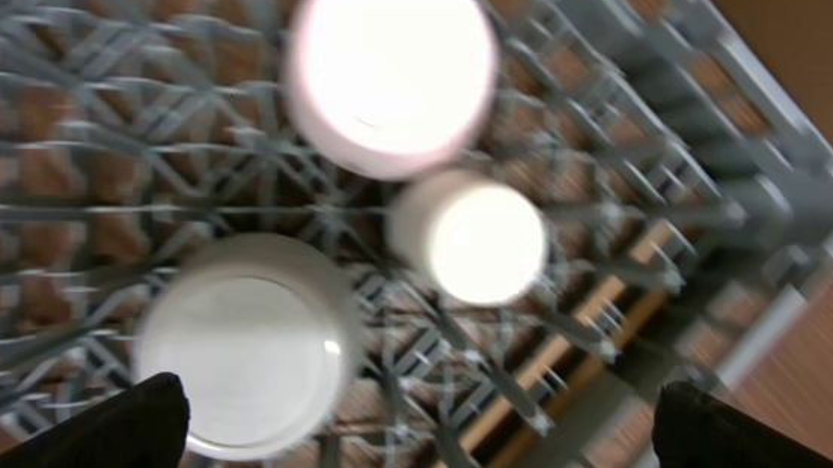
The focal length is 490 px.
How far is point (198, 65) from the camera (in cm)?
30.1
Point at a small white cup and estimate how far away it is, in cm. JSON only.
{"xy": [252, 322], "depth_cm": 22.8}
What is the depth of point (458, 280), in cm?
22.3
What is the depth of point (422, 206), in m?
0.242
